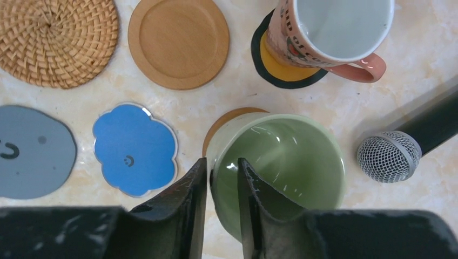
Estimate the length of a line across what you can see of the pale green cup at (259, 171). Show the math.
Real size ≈ 8.4 cm
Endpoints: (210, 189), (337, 144)
Size in pixels = √((337 − 210)² + (189 − 144)²) = 135 px
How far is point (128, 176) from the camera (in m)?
0.218
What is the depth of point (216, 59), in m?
0.216
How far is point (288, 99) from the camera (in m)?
0.237
